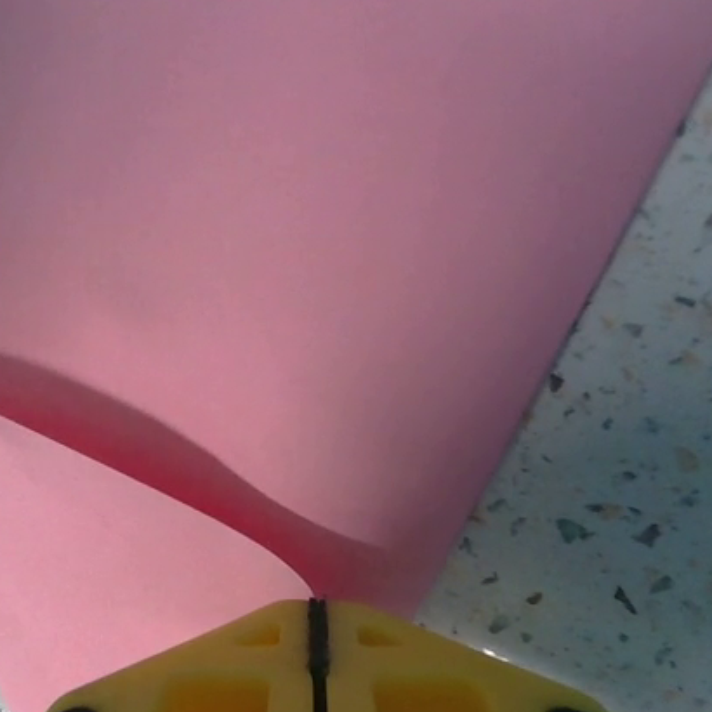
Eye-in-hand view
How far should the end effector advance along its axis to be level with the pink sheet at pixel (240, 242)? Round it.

Around 3 centimeters forward.

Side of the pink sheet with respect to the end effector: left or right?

Left, I think.

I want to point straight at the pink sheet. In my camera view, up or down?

Up in the wrist-cam view.

